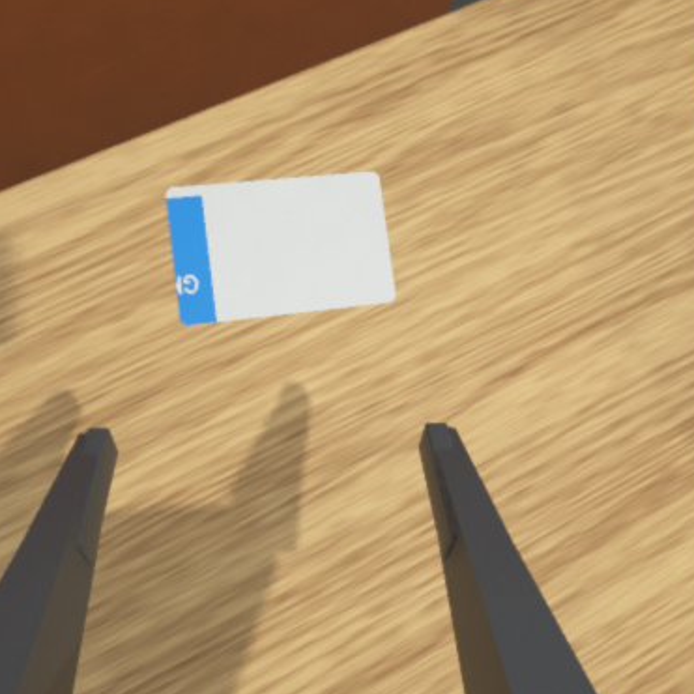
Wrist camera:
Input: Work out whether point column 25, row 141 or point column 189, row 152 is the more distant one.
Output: point column 25, row 141
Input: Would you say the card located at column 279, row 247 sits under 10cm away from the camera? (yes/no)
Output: no
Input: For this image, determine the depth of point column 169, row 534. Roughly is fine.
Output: 20cm
